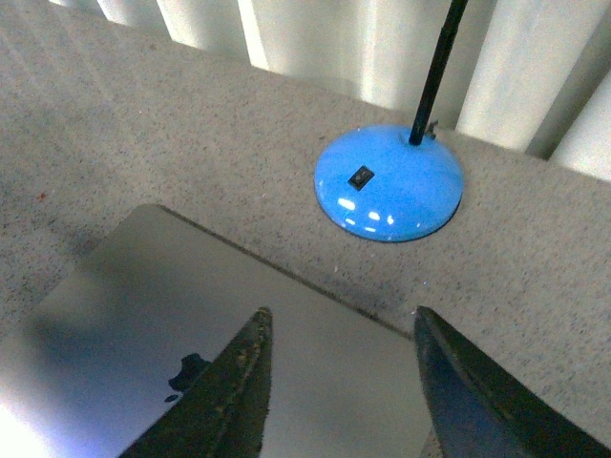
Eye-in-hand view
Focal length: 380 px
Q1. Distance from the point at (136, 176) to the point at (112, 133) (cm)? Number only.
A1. 8.9

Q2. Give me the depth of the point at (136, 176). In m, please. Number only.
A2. 0.397

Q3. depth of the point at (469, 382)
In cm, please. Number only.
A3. 7.3

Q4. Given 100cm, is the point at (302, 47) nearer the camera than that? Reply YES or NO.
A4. YES

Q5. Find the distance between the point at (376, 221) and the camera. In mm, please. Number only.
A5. 325

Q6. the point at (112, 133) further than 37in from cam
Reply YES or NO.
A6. NO

